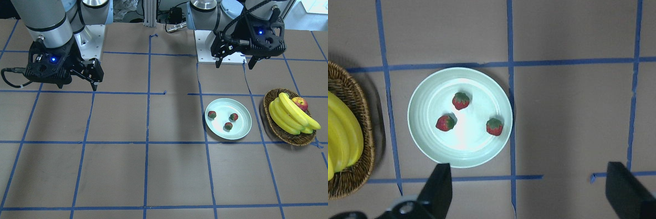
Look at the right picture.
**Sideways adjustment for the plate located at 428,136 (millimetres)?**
left 179 millimetres

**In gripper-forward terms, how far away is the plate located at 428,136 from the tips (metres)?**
0.337 metres

